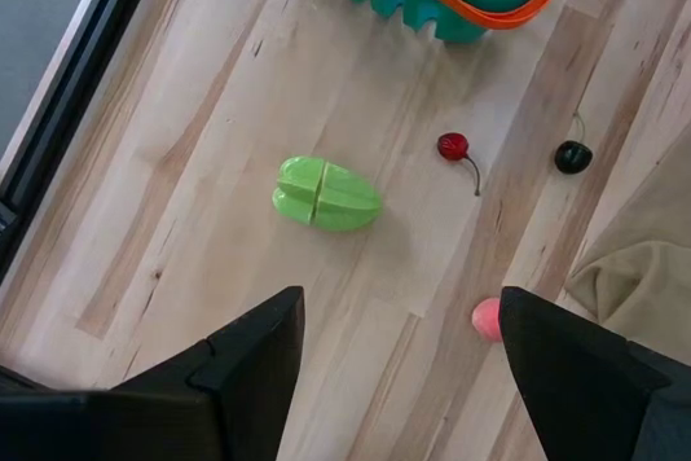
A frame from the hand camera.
1. Suppose the dark ball near (572, 158) leans over sideways onto the red cherry near (452, 145). Which side of the dark ball near (572, 158) should be propped, right or left, camera's view?
left
2. To drag a cursor across this photo from the dark ball near (572, 158) to the red cherry near (452, 145), which way would you move the mouse, left or right?
left
